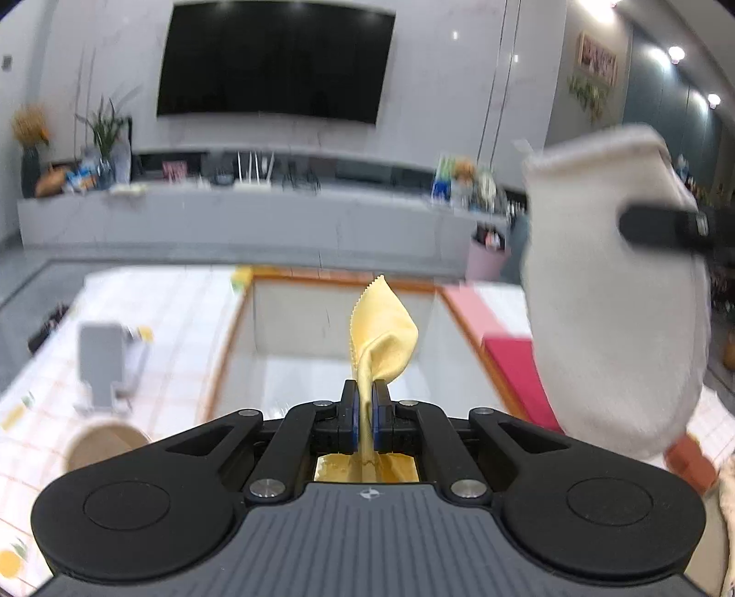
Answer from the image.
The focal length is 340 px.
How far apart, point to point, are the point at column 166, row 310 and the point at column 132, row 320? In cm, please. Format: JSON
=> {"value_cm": 5.4}
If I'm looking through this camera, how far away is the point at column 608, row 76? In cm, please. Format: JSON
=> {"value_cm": 163.7}
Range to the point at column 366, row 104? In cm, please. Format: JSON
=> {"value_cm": 154.4}
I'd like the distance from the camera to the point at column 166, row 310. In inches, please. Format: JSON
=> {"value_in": 16.9}
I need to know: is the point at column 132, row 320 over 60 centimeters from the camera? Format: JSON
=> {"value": false}
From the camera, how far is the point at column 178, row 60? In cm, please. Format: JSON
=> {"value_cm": 120.6}
